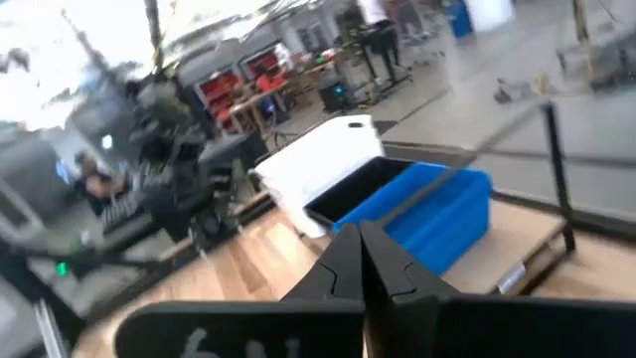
**What is the depth separation between pixel (23, 94) and pixel (214, 43), the farther of the two? No need to be exact.**
1.5 m

**What is the depth separation between pixel (122, 235) and pixel (34, 89), the farther of the two? No need to be exact.**
2.1 m

**What is the depth separation between pixel (600, 240) and pixel (120, 211), the farther of the two? No need to be exact.**
1.0 m

**Please report the distance between the lens and pixel (576, 189). No need to be exact.**
1.6 m

**Estimate the real-world distance between pixel (214, 43) and pixel (576, 189). No need to be exact.**
4.6 m

**Length of the straight line joining pixel (120, 211) and pixel (34, 89)? No need to be exact.**
2.9 m

